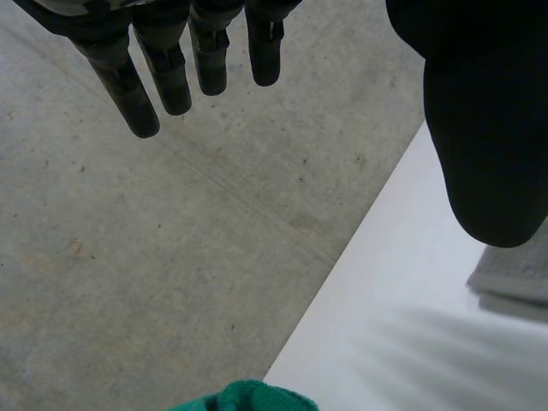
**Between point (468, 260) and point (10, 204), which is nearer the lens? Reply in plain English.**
Point (468, 260) is the nearer one.

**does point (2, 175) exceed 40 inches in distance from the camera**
No

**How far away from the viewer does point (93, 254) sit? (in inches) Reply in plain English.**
The camera is 23.2 inches from point (93, 254).

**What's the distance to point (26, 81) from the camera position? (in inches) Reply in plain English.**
Maybe 23.9 inches.

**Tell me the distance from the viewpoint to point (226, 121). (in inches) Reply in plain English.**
Close to 26.4 inches.

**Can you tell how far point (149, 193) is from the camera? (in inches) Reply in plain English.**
Close to 24.5 inches.

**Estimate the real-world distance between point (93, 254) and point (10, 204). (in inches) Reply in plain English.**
Around 6.4 inches.

